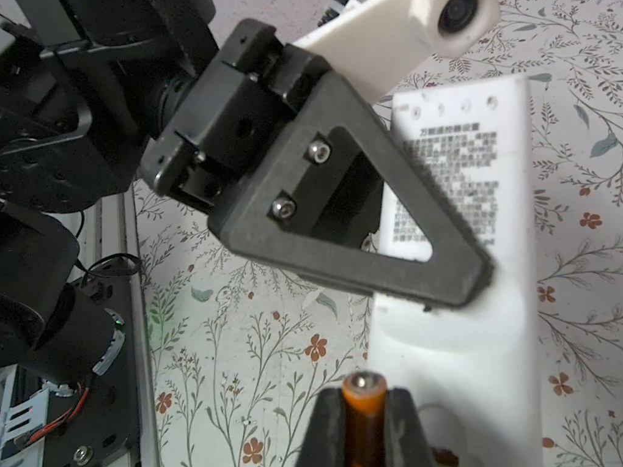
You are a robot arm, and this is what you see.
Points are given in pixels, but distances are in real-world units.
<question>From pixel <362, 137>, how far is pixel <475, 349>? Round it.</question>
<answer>7 centimeters</answer>
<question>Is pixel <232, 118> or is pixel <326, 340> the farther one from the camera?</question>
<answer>pixel <326, 340></answer>
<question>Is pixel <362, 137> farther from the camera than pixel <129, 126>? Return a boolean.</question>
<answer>false</answer>
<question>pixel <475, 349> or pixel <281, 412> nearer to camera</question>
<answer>pixel <475, 349></answer>
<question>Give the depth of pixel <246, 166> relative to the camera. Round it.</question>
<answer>14 centimeters</answer>
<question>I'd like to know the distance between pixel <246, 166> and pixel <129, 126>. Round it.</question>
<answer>11 centimeters</answer>
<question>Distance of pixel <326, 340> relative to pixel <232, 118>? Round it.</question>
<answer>24 centimeters</answer>
